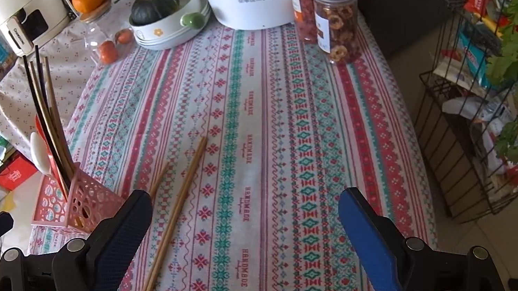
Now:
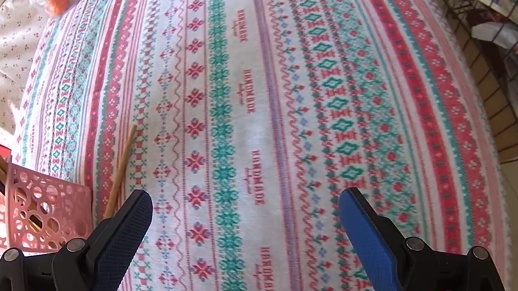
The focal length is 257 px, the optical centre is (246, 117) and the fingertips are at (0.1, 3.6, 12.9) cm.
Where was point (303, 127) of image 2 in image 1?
[280, 175]
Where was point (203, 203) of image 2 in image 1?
[208, 217]
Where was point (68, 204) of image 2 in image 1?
[109, 207]
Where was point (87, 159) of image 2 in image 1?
[126, 181]
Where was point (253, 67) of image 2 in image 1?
[254, 133]
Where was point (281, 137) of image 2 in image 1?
[265, 180]
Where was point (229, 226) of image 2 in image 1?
[223, 233]
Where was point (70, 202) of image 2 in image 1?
[111, 206]
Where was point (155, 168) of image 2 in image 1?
[178, 192]
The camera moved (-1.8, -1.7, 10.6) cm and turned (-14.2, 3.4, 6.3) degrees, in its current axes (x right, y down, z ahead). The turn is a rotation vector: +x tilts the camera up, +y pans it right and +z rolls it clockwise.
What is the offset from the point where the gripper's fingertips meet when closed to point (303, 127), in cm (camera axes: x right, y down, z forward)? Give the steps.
Same point in image 1: (280, 175)
Lens distortion: small
Without the rotation = (280, 175) rotated by (14.2, -3.4, -6.3) degrees = (266, 107)
Shift in x = 266 - 303 = -37 px
Pixels from centre = 266 - 246 = 20 px
Depth = (focal length * move right - pixels from centre * move ahead) / shift = (257 * (-1.8) - 20 * 10.6) / (-37) = (-462.6 - 212) / (-37) = -674.6 / (-37) = 18.2 cm
Right of the camera = (x - centre x) * depth / focal length = (303 - 246) * 18.2 / 257 = 4.0 cm
Down from the camera = (y - centre y) * depth / focal length = (127 - 117) * 18.2 / 257 = 0.7 cm
Offset = (right, down, depth) - fingertips = (4.0, 0.7, 18.2) - (0.1, 3.6, 12.9) = (3.9, -2.9, 5.3) cm
Would closing now pinch that exact spot? no
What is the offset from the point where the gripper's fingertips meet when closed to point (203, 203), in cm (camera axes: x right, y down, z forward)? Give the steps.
Same point in image 1: (208, 217)
Lens distortion: too large to triangulate
Depth: about 18.9 cm
Right of the camera: about -3.4 cm
Down from the camera: about 6.6 cm
Offset = (right, down, depth) - fingertips = (-3.4, 6.6, 18.9) - (0.1, 3.6, 12.9) = (-3.5, 3.0, 6.0) cm
Would closing now pinch that exact spot? no
